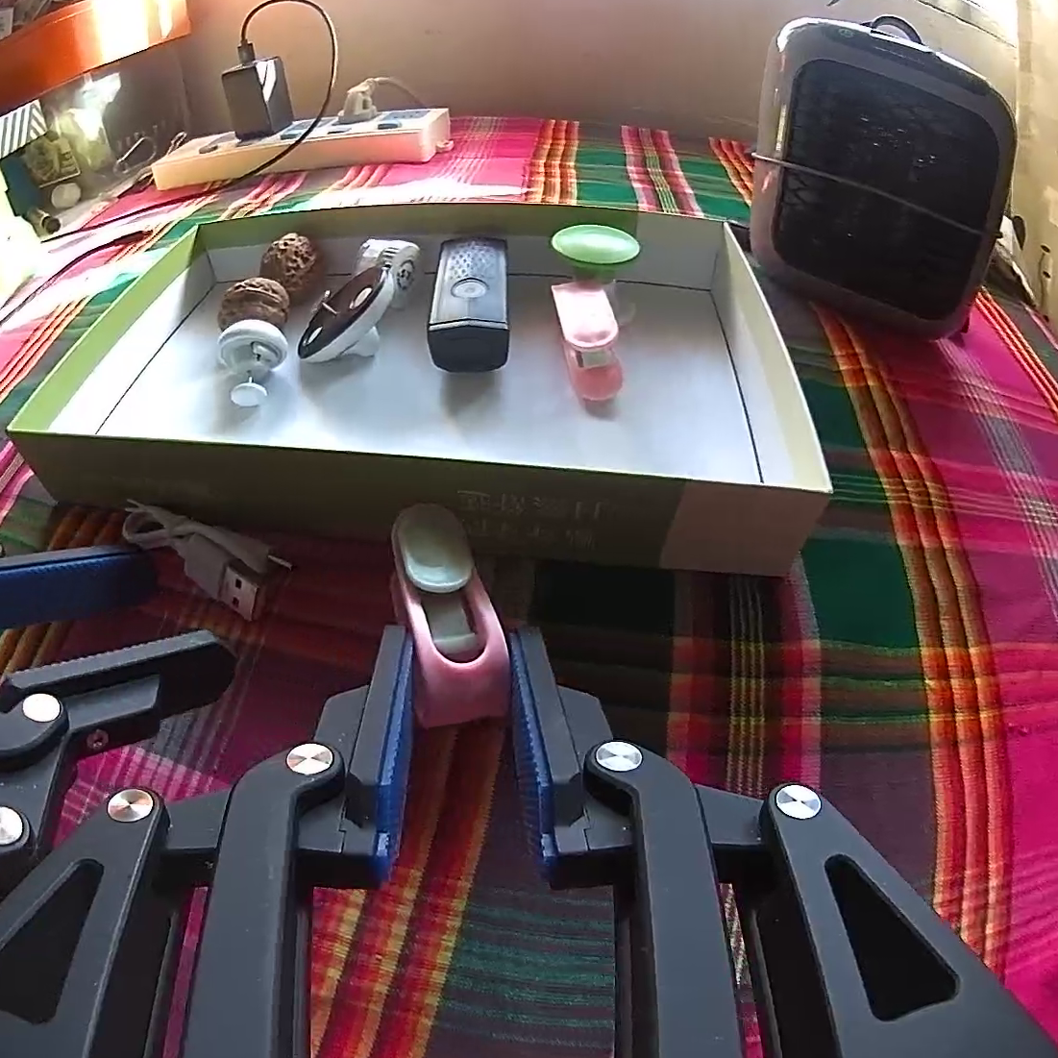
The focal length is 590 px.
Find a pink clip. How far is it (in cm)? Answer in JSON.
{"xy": [435, 586], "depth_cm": 11.8}
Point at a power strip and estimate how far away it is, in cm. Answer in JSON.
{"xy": [413, 135], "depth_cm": 35.7}
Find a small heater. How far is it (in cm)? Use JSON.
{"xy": [883, 157], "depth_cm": 15.8}
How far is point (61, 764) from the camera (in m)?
0.077
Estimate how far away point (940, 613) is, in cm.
12.5
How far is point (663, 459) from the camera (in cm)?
16.9
